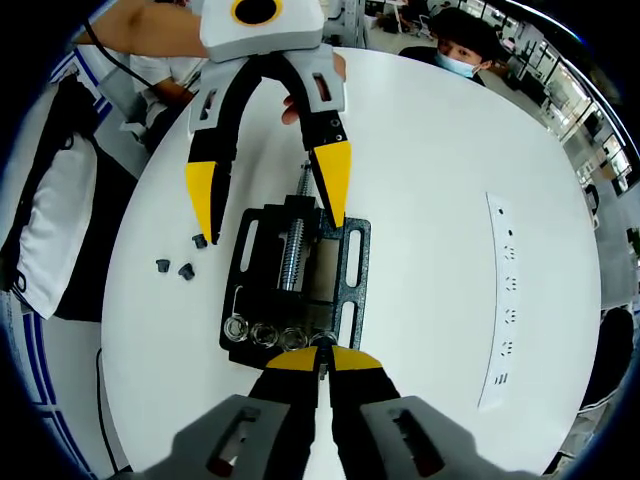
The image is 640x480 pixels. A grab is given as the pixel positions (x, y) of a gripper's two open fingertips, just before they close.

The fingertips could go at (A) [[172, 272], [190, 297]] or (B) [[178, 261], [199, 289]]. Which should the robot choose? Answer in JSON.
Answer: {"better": "B", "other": "misses"}

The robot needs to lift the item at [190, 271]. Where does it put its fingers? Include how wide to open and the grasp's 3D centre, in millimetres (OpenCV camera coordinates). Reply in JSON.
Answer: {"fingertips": [[185, 289], [194, 255]], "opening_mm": 41, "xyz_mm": [-152, 29, 204]}

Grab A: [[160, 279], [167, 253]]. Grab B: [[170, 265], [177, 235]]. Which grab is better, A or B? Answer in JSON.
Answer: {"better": "A", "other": "finger_hits_object"}

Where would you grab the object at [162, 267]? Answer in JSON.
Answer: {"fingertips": [[161, 281], [169, 251]]}

